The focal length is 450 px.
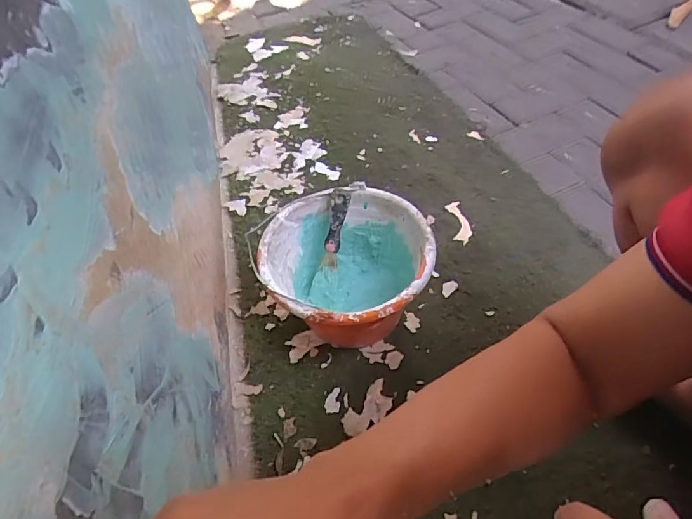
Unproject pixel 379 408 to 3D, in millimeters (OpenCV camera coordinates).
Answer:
(48, 211, 637)

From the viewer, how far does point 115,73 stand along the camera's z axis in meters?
0.499

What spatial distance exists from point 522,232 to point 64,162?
73.8 centimetres

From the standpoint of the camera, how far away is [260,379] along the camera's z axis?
26.54 inches

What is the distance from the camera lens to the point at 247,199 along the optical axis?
0.946 m

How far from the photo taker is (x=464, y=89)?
1.183 meters

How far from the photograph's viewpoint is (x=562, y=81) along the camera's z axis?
123.0 centimetres

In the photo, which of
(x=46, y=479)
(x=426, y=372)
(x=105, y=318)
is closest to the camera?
(x=46, y=479)

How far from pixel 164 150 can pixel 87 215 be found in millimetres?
294

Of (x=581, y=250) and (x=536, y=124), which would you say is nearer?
(x=581, y=250)

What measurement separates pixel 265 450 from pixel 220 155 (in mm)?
699

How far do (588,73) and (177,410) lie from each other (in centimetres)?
135.1

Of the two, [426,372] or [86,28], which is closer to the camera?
[86,28]

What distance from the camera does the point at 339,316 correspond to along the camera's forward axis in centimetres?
55.6

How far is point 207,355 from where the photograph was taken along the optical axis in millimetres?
589

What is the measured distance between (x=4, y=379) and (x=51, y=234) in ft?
0.354

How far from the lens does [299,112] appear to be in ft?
3.752

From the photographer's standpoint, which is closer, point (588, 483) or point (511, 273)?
point (588, 483)

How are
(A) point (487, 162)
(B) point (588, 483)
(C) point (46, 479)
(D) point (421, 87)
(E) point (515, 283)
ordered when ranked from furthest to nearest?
(D) point (421, 87) > (A) point (487, 162) > (E) point (515, 283) > (B) point (588, 483) > (C) point (46, 479)

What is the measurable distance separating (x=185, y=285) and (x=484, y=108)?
86.3 cm

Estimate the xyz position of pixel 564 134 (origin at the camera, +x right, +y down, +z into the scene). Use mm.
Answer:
(508, -290, 1044)

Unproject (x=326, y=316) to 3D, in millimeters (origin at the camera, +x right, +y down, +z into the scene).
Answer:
(-24, 70, 554)

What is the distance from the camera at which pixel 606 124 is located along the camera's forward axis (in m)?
1.049
